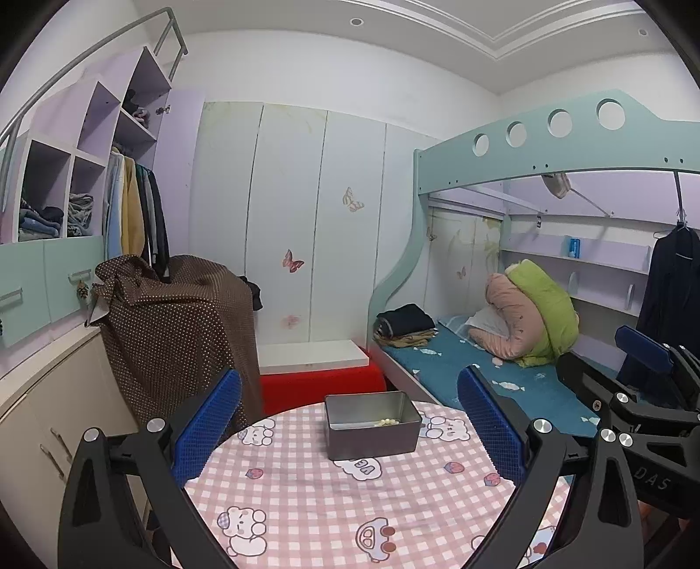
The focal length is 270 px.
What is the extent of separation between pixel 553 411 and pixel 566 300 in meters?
0.776

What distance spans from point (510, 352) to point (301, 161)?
64.52 inches

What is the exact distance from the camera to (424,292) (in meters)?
1.875

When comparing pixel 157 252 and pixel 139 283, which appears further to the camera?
pixel 157 252

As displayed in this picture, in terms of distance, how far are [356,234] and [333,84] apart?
1.057 m

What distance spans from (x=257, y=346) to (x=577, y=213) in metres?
2.296

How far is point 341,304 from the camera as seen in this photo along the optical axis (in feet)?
5.619

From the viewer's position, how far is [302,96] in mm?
1365

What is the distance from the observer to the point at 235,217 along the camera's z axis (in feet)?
4.615

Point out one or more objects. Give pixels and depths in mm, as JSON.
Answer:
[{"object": "pink checked cloth", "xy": [306, 495], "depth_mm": 290}, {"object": "bunk bed", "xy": [504, 373], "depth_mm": 1212}, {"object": "grey metal box", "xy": [372, 427], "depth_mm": 361}, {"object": "brown dotted cover", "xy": [175, 328], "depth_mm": 710}]

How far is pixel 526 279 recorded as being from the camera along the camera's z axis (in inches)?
55.48

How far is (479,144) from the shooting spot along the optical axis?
1133 mm

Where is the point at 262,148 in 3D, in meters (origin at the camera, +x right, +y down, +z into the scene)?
(-0.518, -0.848, 1.368)

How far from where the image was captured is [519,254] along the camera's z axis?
185.0cm

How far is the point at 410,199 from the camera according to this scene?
1716 mm

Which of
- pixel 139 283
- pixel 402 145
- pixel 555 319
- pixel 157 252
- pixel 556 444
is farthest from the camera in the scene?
pixel 402 145

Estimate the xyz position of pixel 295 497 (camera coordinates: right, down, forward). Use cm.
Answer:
(-7.5, 27.6, 28.5)

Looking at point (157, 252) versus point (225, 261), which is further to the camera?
point (225, 261)
